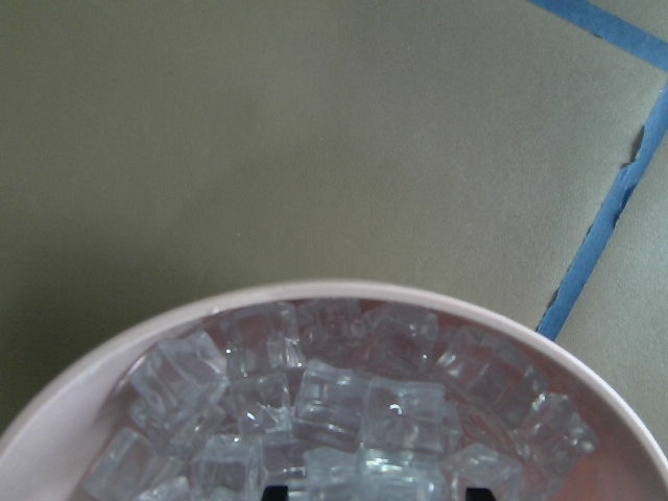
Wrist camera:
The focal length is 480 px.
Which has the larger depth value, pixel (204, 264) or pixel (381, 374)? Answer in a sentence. Measured from the camera, the farther of pixel (204, 264) and pixel (381, 374) is pixel (204, 264).
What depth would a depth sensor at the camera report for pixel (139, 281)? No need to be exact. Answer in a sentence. The camera depth at pixel (139, 281) is 21 cm.
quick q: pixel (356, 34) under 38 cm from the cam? Yes.
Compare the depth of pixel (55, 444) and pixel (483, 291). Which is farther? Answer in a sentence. Of pixel (55, 444) and pixel (483, 291), the more distant from the viewpoint is pixel (483, 291).
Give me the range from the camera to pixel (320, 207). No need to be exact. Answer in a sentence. Pixel (320, 207) has a depth from the camera of 21 cm.
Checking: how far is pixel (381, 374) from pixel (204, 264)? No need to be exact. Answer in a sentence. Measured point to point, pixel (381, 374) and pixel (204, 264) are 9 cm apart.
